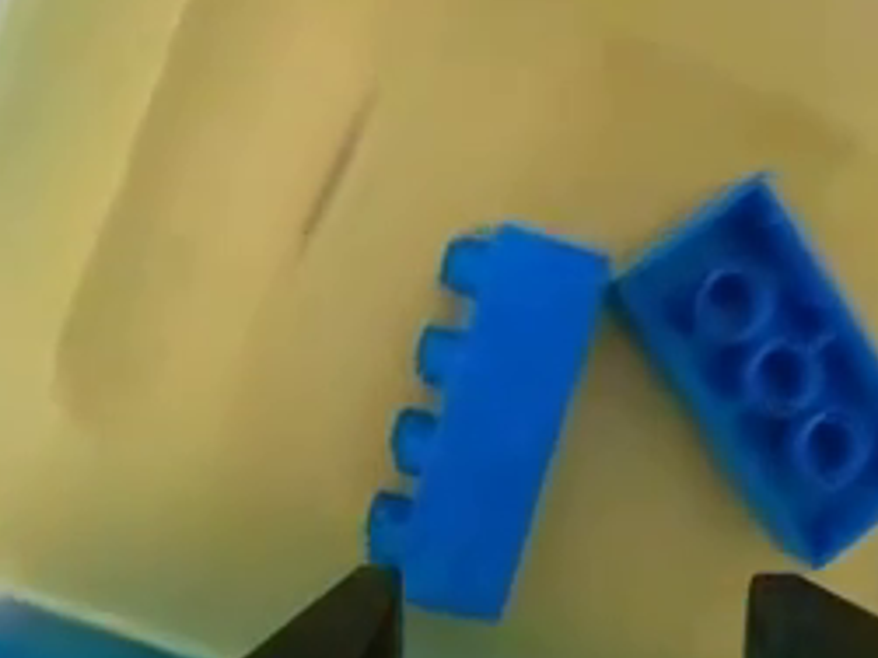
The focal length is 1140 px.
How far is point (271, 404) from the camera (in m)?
0.21
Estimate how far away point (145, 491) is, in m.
0.21
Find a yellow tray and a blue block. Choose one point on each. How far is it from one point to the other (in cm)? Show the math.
Yellow tray: pixel (407, 15), depth ≈ 20.8 cm
Blue block: pixel (820, 432), depth ≈ 20.3 cm
Offset across the image ≈ 10.7 cm
Depth offset = 20.8 − 20.3 = 0.5 cm
Total distance = √(offset across the image² + depth offset²) = √(10.7² + 0.5²) = 10.7 cm
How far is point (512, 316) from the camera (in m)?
0.18
